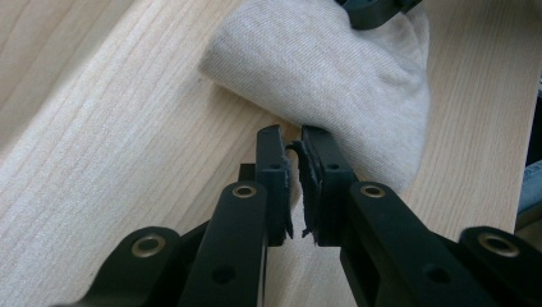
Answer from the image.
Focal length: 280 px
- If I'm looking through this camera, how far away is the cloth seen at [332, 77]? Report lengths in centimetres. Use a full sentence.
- The scene depth at the cloth seen at [332, 77] is 10.0 cm.
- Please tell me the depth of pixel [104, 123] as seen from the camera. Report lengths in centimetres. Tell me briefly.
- Pixel [104, 123] is at a depth of 10.4 cm.
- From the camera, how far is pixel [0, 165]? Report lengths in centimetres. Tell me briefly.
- In camera coordinates, pixel [0, 165] has a depth of 9.4 cm.
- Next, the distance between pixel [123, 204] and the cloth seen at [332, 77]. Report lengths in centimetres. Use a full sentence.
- The direct distance between pixel [123, 204] and the cloth seen at [332, 77] works out to 8.8 cm.
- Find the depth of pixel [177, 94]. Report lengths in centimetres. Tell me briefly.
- The z-distance from the camera to pixel [177, 94] is 11.3 cm.
